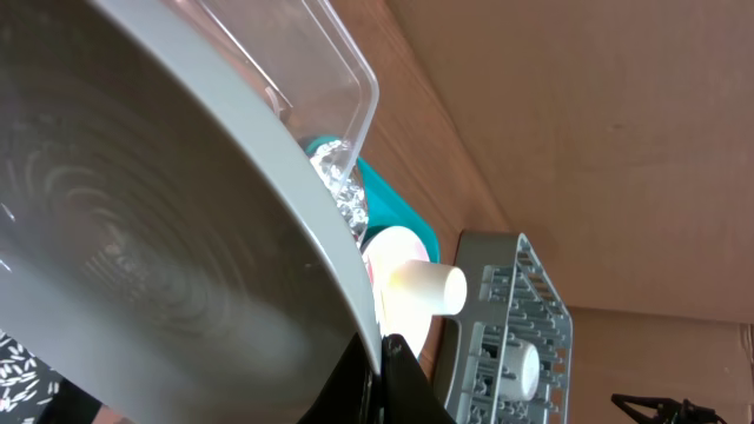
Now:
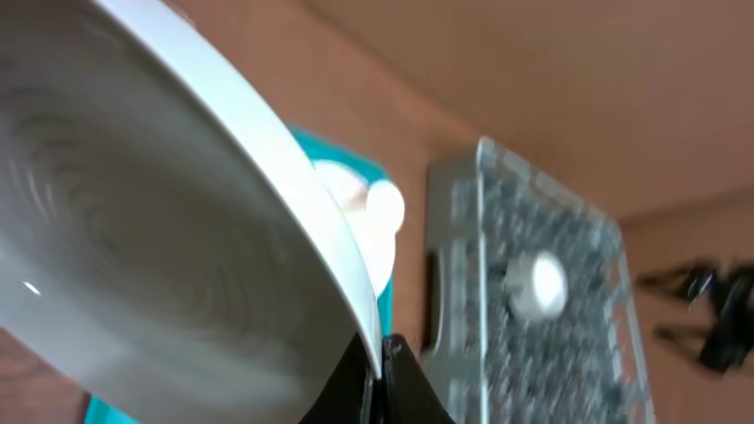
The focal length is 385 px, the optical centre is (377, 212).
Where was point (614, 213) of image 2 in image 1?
[566, 303]
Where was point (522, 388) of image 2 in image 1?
out of view
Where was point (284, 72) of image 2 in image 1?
[385, 117]
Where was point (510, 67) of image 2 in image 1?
[559, 172]
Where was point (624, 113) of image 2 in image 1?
[625, 239]
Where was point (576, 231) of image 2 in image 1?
[546, 319]
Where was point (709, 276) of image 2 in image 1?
[674, 415]
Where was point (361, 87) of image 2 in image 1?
[433, 146]
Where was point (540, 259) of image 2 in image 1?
[529, 351]
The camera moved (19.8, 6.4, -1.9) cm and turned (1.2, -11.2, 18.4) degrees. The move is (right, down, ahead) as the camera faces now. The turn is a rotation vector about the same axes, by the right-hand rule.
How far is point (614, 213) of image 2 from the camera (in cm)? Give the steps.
Match in image 1: (566, 303)
Lens distortion: small
Without the rotation = (566, 303) rotated by (-1.2, 11.2, -18.4) degrees = (695, 238)
Disparity in x = 695 - 614 = 81 px
Pixels from centre = 695 - 377 = 318 px
Depth = (focal length * move right - pixels from centre * move ahead) / disparity = (385 * 19.8 - 318 * (-1.9)) / 81 = (7623 - (-604.2)) / 81 = 8227.2 / 81 = 101.6 cm
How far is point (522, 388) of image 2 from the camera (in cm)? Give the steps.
Match in image 1: out of view, so can't triangulate
Estimated depth: about 63.3 cm
